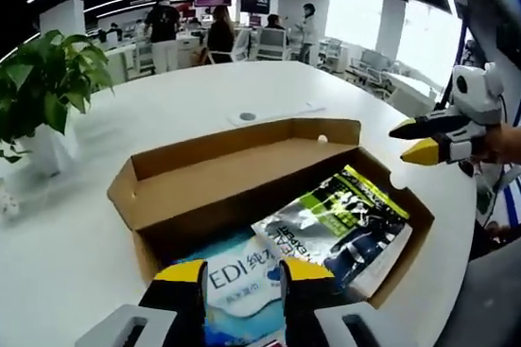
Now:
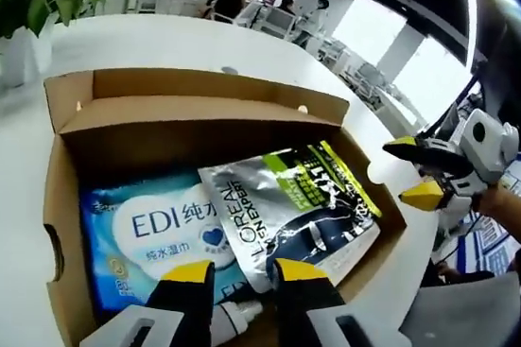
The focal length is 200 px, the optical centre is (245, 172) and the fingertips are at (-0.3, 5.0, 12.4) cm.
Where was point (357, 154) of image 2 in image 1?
[379, 168]
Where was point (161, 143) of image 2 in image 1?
[215, 211]
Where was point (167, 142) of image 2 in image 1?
[221, 209]
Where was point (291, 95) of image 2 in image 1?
[309, 126]
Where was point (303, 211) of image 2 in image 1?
[340, 236]
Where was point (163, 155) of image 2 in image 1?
[220, 220]
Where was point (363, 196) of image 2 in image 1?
[390, 204]
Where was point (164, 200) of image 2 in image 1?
[231, 256]
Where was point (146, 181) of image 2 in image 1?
[211, 244]
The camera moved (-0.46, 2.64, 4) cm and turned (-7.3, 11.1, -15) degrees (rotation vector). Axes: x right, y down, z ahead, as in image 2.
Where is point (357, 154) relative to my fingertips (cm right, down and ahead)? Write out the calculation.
In image 1: (379, 168)
Lens distortion: too large to triangulate
Estimated depth: about 21.3 cm
Right of the camera: about 13.6 cm
Down from the camera: about -2.1 cm
From the fingertips = (right, down, depth) - fingertips = (13.6, -2.1, 21.3) - (-0.3, 5.0, 12.4) = (13.9, -7.1, 8.9) cm
Between the fingers? no
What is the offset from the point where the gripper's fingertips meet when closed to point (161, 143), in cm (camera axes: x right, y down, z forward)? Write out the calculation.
In image 1: (215, 211)
Lens distortion: too large to triangulate
Estimated depth: about 13.6 cm
Right of the camera: about -6.1 cm
Down from the camera: about -2.1 cm
From the fingertips = (right, down, depth) - fingertips = (-6.1, -2.1, 13.6) - (-0.3, 5.0, 12.4) = (-5.8, -7.1, 1.2) cm
Between the fingers? no
